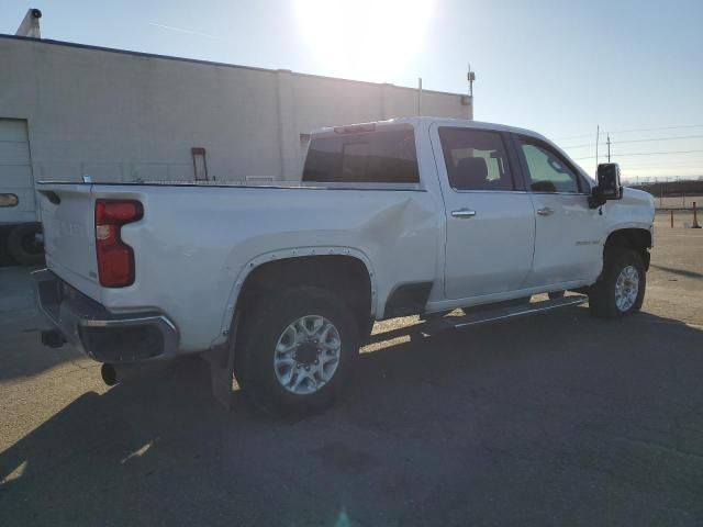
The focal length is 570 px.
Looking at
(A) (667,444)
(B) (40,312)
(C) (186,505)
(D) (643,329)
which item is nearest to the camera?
(C) (186,505)

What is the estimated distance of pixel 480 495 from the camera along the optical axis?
290 centimetres

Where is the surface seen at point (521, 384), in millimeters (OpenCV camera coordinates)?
(1336, 956, 4527)

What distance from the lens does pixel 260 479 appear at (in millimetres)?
3088

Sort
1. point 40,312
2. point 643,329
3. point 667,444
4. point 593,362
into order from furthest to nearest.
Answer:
point 643,329, point 593,362, point 40,312, point 667,444

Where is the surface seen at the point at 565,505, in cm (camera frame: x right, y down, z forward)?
(104, 117, 279)

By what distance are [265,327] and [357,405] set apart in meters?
0.99

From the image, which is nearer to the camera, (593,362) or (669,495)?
(669,495)

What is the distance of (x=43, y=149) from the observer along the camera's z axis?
1359 cm

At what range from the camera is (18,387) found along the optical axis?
4.62 m

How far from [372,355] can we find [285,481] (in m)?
2.44

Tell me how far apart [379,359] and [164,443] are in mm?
2231

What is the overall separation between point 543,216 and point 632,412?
79.8 inches

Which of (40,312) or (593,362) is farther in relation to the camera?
(593,362)

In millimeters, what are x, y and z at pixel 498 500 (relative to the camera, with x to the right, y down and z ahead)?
(727, 1173, 2850)

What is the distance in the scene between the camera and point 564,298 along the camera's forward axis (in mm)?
5887

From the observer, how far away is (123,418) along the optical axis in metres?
3.96

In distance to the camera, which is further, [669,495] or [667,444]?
[667,444]

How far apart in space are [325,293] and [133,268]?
4.24ft

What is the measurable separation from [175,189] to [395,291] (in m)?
1.83

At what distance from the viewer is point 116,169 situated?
1467 cm

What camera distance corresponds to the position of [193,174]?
1577 cm

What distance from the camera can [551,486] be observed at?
2963 millimetres
